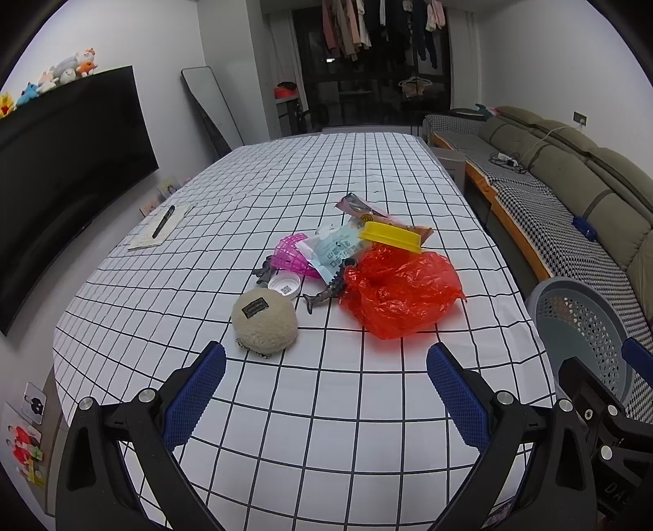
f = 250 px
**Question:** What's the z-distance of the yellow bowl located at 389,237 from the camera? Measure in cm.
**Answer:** 23.9 cm

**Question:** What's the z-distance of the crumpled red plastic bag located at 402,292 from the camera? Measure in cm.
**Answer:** 22.6 cm

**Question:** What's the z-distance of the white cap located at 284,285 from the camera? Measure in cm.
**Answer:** 31.3 cm

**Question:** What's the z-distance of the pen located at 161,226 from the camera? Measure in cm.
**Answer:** 49.9 cm

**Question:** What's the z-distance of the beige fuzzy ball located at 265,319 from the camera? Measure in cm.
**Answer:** 22.8 cm

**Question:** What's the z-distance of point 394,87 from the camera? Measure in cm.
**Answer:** 273.1 cm

